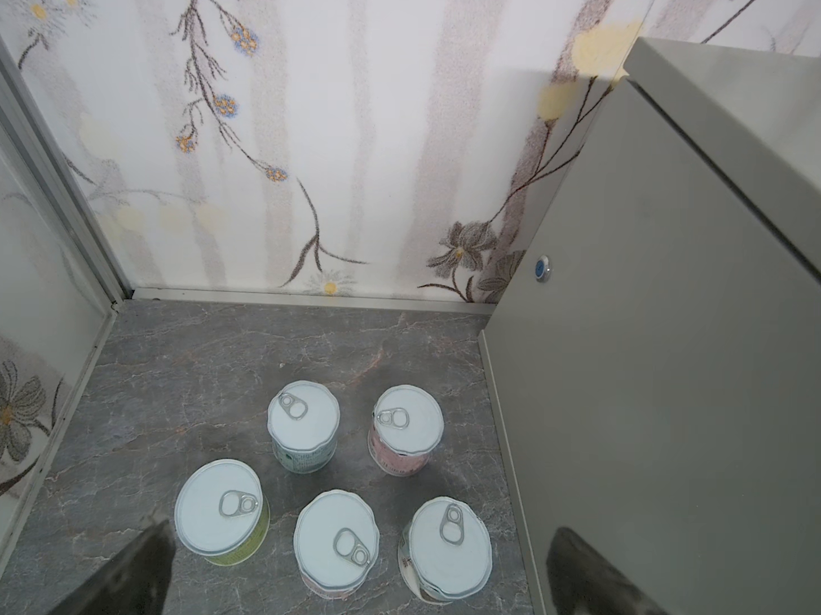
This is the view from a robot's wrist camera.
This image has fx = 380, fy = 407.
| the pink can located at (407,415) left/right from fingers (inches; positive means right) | +2.2 |
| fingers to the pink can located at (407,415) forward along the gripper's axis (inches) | 10.1 |
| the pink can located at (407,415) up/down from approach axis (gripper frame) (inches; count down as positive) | +6.8 |
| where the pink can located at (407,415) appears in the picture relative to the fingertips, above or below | above |
